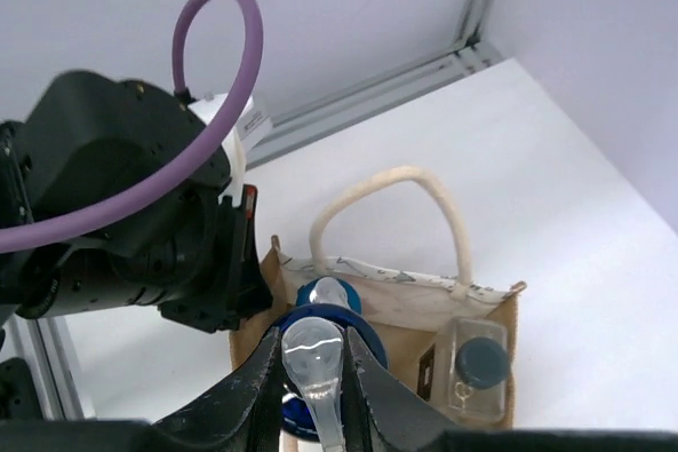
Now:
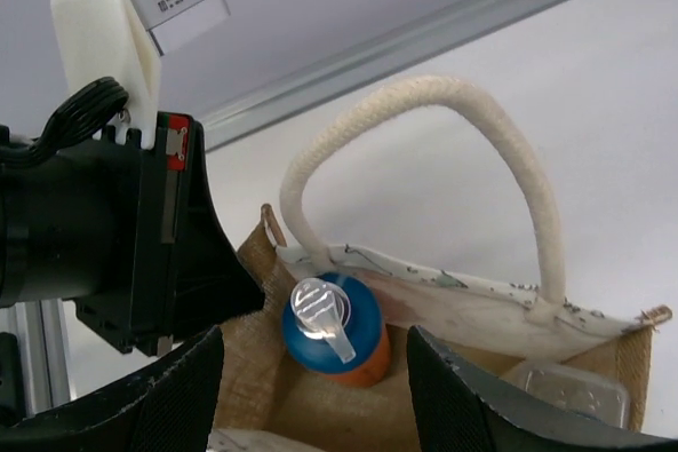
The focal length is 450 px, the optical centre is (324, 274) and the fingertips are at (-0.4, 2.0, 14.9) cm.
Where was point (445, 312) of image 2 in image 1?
[394, 303]
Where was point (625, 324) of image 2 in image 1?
[504, 293]
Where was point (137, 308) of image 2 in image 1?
[227, 301]
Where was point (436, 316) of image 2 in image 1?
[387, 307]
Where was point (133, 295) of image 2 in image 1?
[227, 294]
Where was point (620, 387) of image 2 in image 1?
[502, 326]
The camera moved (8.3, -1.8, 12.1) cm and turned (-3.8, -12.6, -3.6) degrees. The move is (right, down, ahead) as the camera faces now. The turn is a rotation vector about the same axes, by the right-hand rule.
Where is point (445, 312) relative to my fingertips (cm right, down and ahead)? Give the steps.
Match in image 1: (394, 303)
Lens distortion: small
Without the rotation = (394, 303) rotated by (3.8, 12.6, 3.6) degrees = (499, 282)
Shift in x = 499 - 445 = 54 px
Pixels from centre = 499 - 324 = 175 px
Depth = (focal length × move right - pixels from centre × move ahead) / shift = (450 × 8.3 - 175 × 12.1) / 54 = (3735 - 2117.5) / 54 = 1617.5 / 54 = 30.0 cm
Right of the camera = (x - centre x) × depth / focal length = (445 - 324) × 30.0 / 450 = 8.1 cm
Down from the camera = (y - centre y) × depth / focal length = (312 - 274) × 30.0 / 450 = 2.5 cm
From the fingertips = (right, down, depth) - fingertips = (8.1, 2.5, 30.0) - (-0.4, 2.0, 14.9) = (8.5, 0.5, 15.1) cm
If I closed now, would that point be between the fingertips? no
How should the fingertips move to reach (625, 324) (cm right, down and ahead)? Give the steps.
Match in image 1: (504, 293)
Lens distortion: small
Without the rotation = (504, 293) rotated by (3.8, 12.6, 3.6) degrees = (631, 280)
Shift in y = 280 - 324 = -44 px
Pixels from centre = 280 - 274 = 6 px
Depth = (focal length × move down - pixels from centre × move ahead) / shift = (450 × (-1.8) - 6 × 12.1) / (-44) = (-810 - 72.6) / (-44) = -882.6 / (-44) = 20.1 cm
Right of the camera ≈ 13.7 cm
Down from the camera ≈ 2.3 cm
From the fingertips = (right, down, depth) - fingertips = (13.7, 2.3, 20.1) - (-0.4, 2.0, 14.9) = (14.1, 0.3, 5.2) cm
If I closed now, would that point be between the fingertips? no
